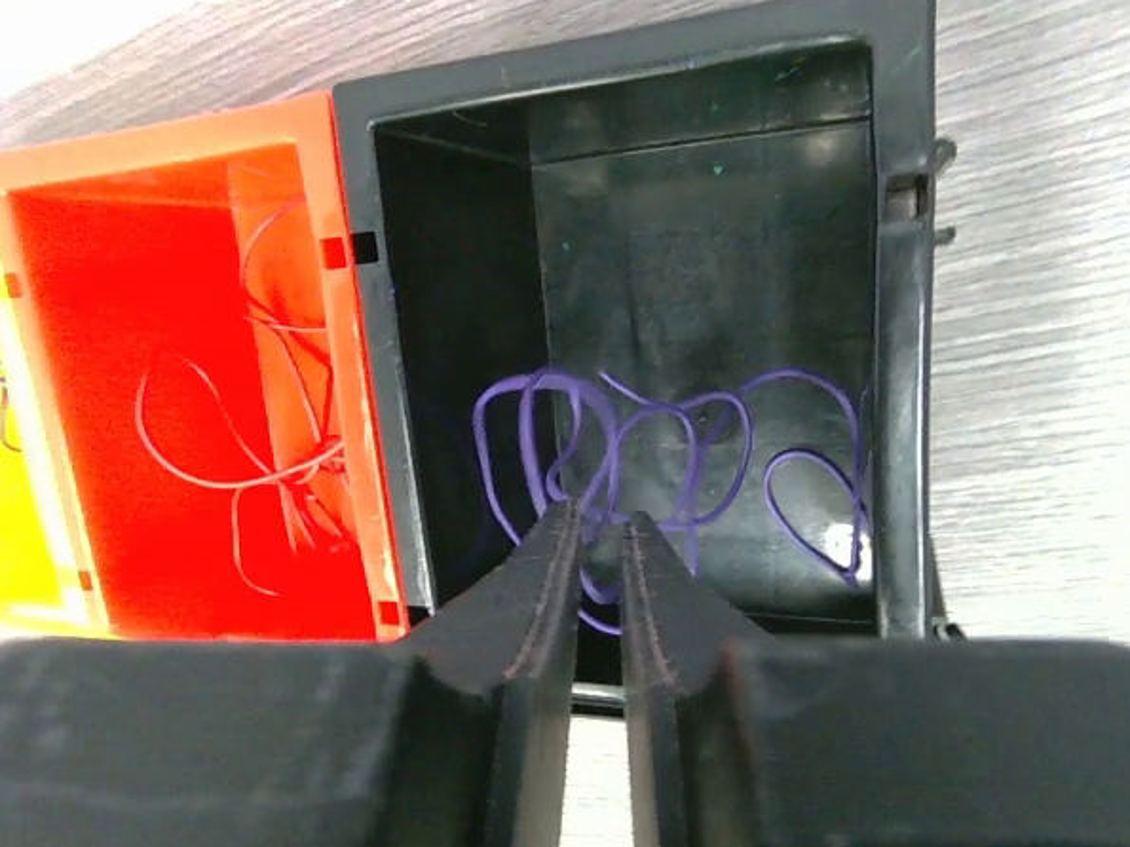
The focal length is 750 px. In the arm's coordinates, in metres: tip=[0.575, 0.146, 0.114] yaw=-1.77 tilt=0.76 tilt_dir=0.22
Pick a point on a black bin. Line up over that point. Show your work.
Black bin: at (680, 207)
Where the gripper would land: (704, 442)
Gap right in the image ≈ -0.008 m
Gap up in the image ≈ 0.070 m
Image right, in the arm's axes = (cos(yaw), sin(yaw)) = (cos(-1.77), sin(-1.77)) = (-0.198, -0.980)
Image up, in the arm's axes = (-sin(yaw), cos(yaw)) = (0.980, -0.198)
Move = gap right * image right + gap up * image up = -0.008 * (-0.198, -0.980) + 0.070 * (0.980, -0.198) = (0.070, -0.006) m
New position = tip + move = (0.575, 0.146) + (0.070, -0.006) = (0.645, 0.140) m
Length of the move = sqrt(0.070^2 + (-0.006)^2) = 0.070 m
Lined up already (within 0.02 m)? 0.070 >= 0.02, so no
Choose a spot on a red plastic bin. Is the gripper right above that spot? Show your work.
Red plastic bin: at (175, 255)
Where the gripper would land: (704, 442)
Gap right in the image ≈ -0.174 m
Gap up in the image ≈ 0.058 m
Image right, in the arm's axes = (cos(yaw), sin(yaw)) = (cos(-1.77), sin(-1.77)) = (-0.198, -0.980)
Image up, in the arm's axes = (-sin(yaw), cos(yaw)) = (0.980, -0.198)
Move = gap right * image right + gap up * image up = -0.174 * (-0.198, -0.980) + 0.058 * (0.980, -0.198) = (0.091, 0.159) m
New position = tip + move = (0.575, 0.146) + (0.091, 0.159) = (0.666, 0.305) m
Length of the move = sqrt(0.091^2 + 0.159^2) = 0.183 m
Lined up (within 0.02 m)? 0.183 >= 0.02, so no
